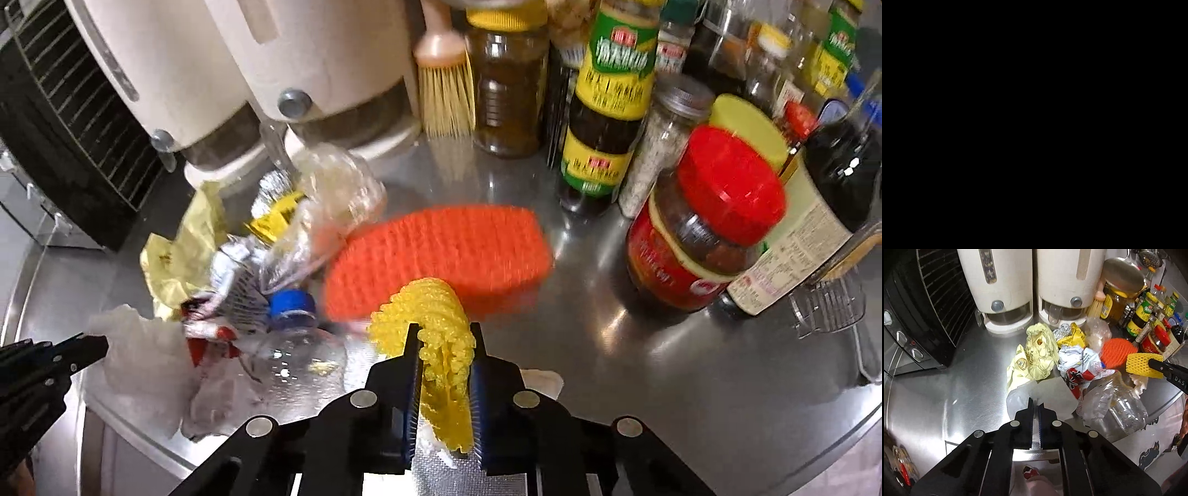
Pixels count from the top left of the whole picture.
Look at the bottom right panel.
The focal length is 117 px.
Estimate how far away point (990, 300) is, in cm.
20.0
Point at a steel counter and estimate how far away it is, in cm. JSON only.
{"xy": [941, 401], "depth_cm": 20.9}
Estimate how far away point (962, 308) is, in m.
0.28
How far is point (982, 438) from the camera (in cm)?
6.0
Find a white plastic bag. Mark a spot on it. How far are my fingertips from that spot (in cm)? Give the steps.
Where the fingertips would meet: pixel (1035, 402), depth ~ 13.1 cm
White plastic bag: pixel (1051, 395), depth ~ 13.5 cm
Forward = object depth - fingertip depth = 13.5 - 13.1 = 0.4 cm
Right of the fingertips ~ 1.8 cm
Down from the fingertips ~ -0.6 cm
Straight-line distance = sqrt(forward**2 + right**2 + down**2) = sqrt(0.4**2 + 1.8**2 + (-0.6)**2) = 1.9 cm
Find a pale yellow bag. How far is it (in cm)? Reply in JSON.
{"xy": [1036, 355], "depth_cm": 21.8}
